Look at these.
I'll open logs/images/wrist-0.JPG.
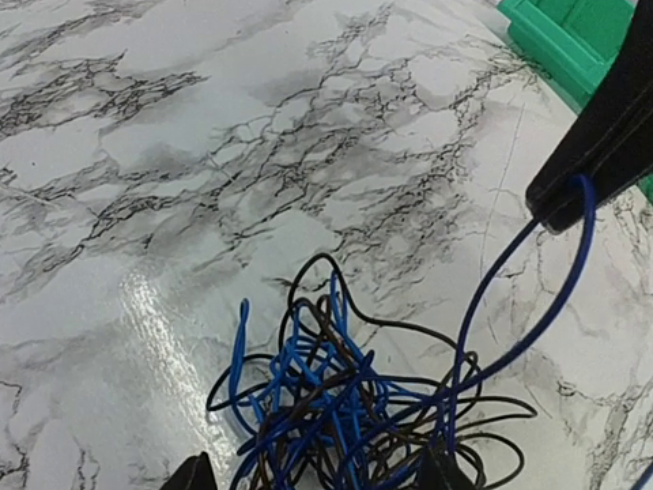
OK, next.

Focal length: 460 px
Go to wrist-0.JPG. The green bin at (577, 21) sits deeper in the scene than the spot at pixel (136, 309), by 26.8 centimeters.
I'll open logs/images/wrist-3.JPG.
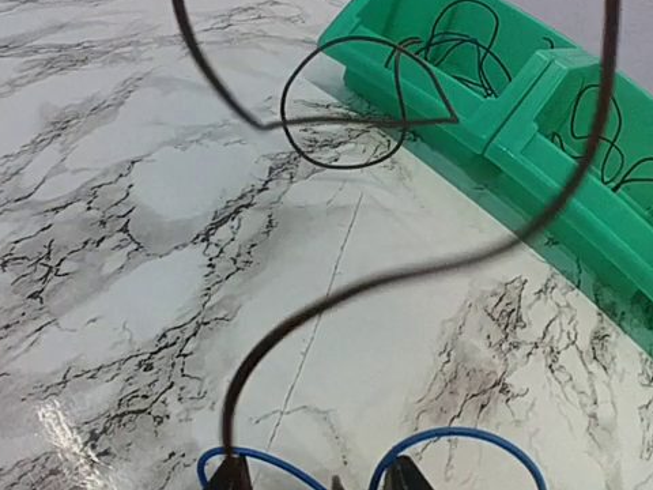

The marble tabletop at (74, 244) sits 14.3 centimeters from the camera.
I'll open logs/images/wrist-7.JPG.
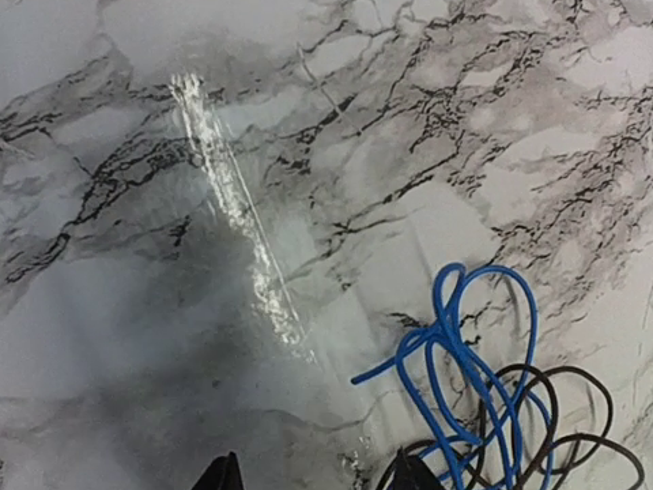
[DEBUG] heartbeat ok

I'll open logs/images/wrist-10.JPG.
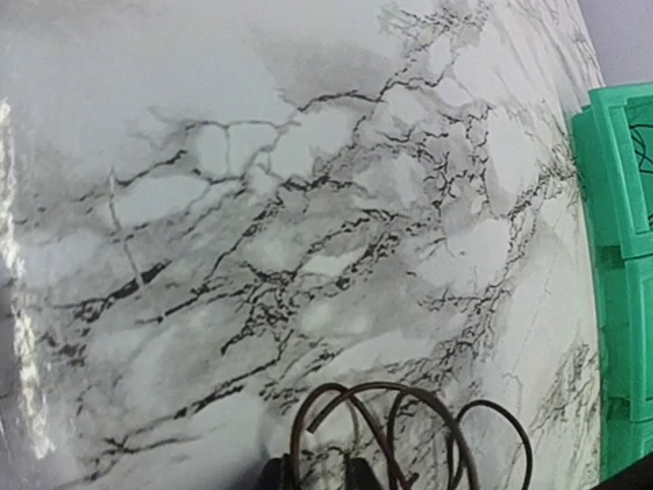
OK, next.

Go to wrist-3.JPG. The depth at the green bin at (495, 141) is 21.4 centimeters.
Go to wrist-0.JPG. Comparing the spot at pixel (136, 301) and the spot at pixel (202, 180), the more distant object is the spot at pixel (202, 180).
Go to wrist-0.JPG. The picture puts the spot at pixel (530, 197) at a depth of 8.7 centimeters.
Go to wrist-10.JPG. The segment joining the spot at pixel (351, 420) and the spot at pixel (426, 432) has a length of 3.6 centimeters.
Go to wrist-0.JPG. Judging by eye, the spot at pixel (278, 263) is 20.2 centimeters from the camera.
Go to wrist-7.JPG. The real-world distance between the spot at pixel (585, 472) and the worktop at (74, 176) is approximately 19.0 centimeters.
